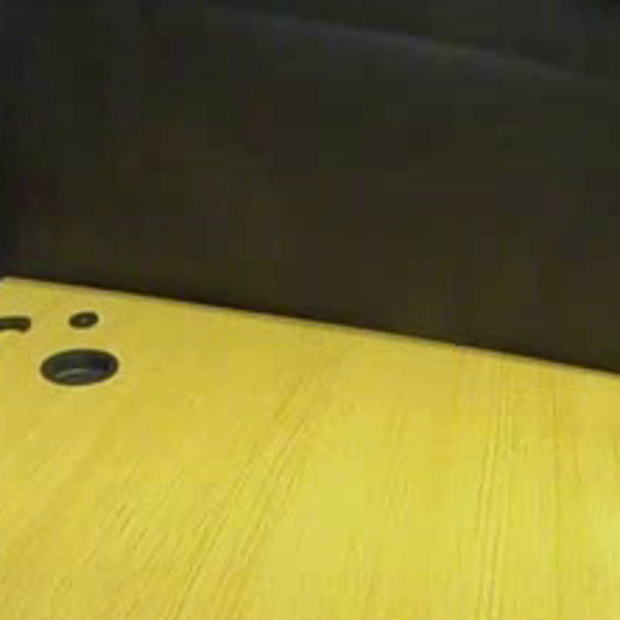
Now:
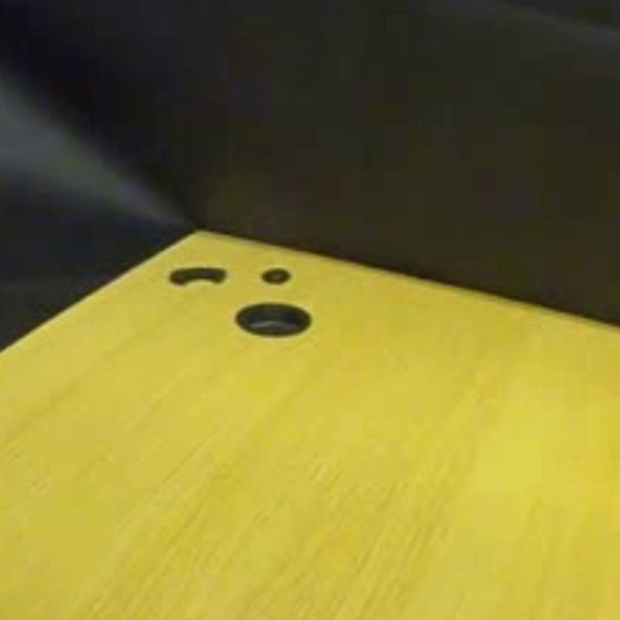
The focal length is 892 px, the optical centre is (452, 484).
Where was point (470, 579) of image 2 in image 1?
out of view
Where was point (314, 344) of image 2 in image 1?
[124, 387]
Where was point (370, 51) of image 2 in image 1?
[157, 77]
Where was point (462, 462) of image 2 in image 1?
[276, 496]
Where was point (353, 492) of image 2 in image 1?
[165, 539]
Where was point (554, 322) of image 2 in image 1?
[370, 340]
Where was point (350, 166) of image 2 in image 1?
[146, 197]
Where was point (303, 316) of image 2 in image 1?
[110, 360]
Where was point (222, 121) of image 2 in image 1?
[16, 161]
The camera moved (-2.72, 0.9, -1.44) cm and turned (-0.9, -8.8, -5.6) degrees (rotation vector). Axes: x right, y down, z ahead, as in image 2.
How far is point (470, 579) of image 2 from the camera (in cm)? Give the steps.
Match in image 1: out of view, so can't triangulate
Depth by eye ≈ 43.3 cm
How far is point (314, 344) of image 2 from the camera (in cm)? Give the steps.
Match in image 1: (124, 387)
Lens distortion: too large to triangulate
Depth by eye ≈ 61.1 cm
